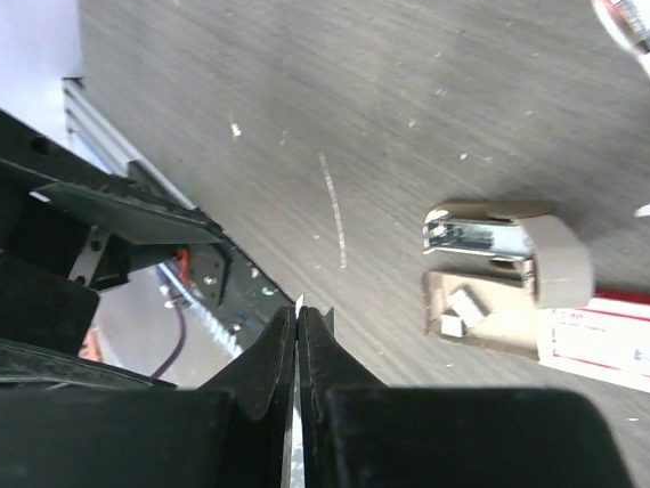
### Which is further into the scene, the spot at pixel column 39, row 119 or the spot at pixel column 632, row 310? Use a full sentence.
Looking at the spot at pixel column 39, row 119 and the spot at pixel column 632, row 310, the one further back is the spot at pixel column 39, row 119.

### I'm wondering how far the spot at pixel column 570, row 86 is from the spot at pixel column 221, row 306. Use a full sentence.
A straight line from the spot at pixel column 221, row 306 to the spot at pixel column 570, row 86 would be 35.7 cm long.

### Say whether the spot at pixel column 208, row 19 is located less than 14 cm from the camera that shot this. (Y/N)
N

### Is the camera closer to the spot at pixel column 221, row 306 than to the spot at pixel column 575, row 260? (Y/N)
N

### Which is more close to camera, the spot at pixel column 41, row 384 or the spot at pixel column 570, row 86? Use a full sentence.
The nearer to the camera, of the spot at pixel column 41, row 384 and the spot at pixel column 570, row 86, is the spot at pixel column 41, row 384.

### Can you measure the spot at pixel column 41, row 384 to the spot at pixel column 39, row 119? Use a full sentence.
A straight line from the spot at pixel column 41, row 384 to the spot at pixel column 39, row 119 would be 59.7 cm long.

